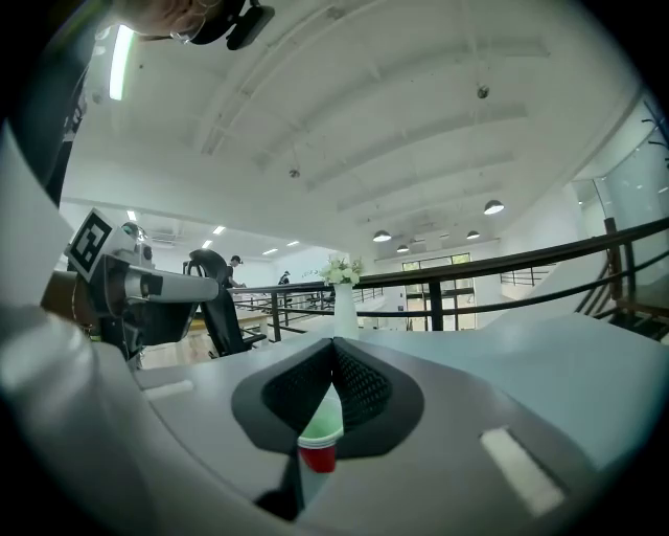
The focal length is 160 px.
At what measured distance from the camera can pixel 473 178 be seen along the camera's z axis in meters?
3.505

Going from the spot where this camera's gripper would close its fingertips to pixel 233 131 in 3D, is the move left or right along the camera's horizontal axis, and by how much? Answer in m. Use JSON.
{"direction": "left", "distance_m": 1.736}

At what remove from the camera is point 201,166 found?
2.157m

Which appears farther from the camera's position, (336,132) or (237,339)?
(336,132)

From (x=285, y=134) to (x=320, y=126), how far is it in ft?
2.151

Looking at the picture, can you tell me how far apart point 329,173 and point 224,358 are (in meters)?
4.167

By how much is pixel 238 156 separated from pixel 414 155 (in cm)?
394.7

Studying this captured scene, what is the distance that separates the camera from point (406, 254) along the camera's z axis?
6.924 metres

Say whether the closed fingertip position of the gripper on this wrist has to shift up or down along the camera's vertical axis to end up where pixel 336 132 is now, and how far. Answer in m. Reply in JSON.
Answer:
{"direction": "up", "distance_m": 2.549}

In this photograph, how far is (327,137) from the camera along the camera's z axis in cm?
268.7

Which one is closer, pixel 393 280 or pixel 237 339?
pixel 237 339

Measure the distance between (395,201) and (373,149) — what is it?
2323 mm

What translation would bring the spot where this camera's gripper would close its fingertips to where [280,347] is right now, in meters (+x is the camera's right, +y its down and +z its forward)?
(-0.223, 0.302, 0.469)

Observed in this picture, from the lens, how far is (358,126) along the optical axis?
247.0cm

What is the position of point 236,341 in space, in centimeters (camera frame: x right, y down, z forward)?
(-36.8, 30.0, 48.4)

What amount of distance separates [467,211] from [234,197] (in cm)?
761.4

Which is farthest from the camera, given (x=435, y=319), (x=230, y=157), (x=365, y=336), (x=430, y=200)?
(x=430, y=200)

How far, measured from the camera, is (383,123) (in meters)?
2.394

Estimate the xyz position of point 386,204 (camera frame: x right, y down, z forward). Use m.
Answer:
(1.725, -1.938, 5.204)

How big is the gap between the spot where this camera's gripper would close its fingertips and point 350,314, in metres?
0.501

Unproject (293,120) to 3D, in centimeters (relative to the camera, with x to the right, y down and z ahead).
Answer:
(-74.4, -237.0, 211.5)

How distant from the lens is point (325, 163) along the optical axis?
341.9 cm

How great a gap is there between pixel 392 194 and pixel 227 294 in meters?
5.150

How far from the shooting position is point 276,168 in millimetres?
3135

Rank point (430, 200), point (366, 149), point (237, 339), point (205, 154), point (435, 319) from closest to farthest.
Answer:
point (237, 339)
point (435, 319)
point (205, 154)
point (366, 149)
point (430, 200)

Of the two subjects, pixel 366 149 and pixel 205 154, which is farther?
pixel 366 149

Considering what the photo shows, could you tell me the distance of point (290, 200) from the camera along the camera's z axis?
4.076 m
